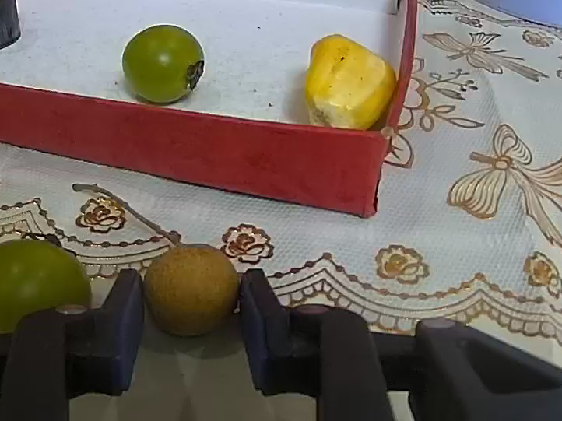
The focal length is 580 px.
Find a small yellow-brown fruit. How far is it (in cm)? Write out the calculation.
Position in the image: (192, 281)
Opposite edges: (191, 245), (191, 336)
Size in pixels = 336 - 245 = 91 px
Actual size ≈ 2.3 cm
Depth = focal length · actual size / size in pixels = 580 · 2.3 / 91 = 14.7 cm
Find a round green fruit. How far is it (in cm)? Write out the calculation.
Position in the image: (162, 63)
Opposite edges: (126, 82), (199, 46)
Size in pixels = √((199 - 126)² + (82 - 46)²) = 81 px
Actual size ≈ 3.5 cm
Depth = focal length · actual size / size in pixels = 580 · 3.5 / 81 = 25.1 cm
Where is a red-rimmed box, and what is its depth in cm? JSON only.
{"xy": [257, 3], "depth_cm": 35.0}
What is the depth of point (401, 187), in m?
0.211
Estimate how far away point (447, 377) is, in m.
0.069
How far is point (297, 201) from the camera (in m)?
0.203
